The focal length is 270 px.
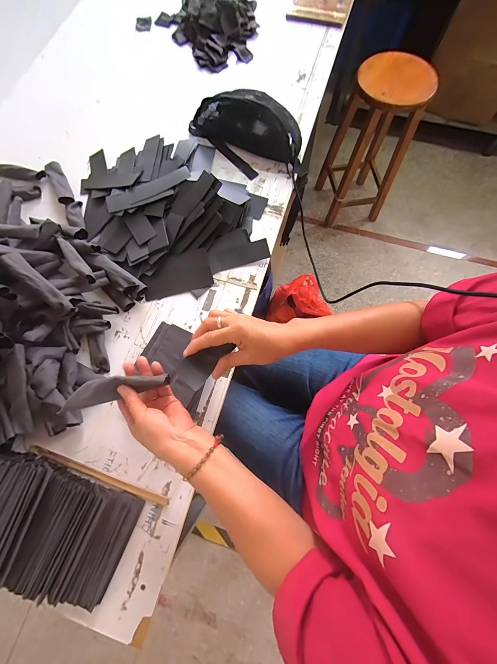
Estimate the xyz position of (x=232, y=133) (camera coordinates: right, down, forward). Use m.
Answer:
(-0.040, -0.491, 0.681)

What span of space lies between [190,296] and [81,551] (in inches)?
18.35

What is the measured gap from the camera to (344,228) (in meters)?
1.543

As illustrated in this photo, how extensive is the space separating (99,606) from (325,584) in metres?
0.389

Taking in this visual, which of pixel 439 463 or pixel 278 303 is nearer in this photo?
pixel 439 463

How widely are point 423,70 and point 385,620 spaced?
1473 mm

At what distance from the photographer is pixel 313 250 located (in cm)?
149.4

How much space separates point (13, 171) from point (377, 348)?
2.991 feet

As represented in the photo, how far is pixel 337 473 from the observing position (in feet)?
1.062

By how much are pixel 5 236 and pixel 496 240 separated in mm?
2065

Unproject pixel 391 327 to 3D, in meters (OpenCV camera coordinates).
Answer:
(0.206, -0.006, 0.396)

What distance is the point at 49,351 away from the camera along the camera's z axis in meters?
0.494

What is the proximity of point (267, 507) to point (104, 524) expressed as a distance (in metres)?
0.290

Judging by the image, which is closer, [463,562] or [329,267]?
[463,562]

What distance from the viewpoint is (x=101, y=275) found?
549 millimetres

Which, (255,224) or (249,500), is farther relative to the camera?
(255,224)

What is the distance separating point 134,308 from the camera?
581mm

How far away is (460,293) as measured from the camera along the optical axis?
0.334 meters

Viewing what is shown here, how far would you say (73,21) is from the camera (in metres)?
0.862

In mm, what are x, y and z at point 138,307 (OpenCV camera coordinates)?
(-233, -51, 581)

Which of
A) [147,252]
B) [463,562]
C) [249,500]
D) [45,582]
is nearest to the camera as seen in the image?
[463,562]

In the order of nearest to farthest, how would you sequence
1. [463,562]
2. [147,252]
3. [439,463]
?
[463,562] → [439,463] → [147,252]

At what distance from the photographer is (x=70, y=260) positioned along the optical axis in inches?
21.03
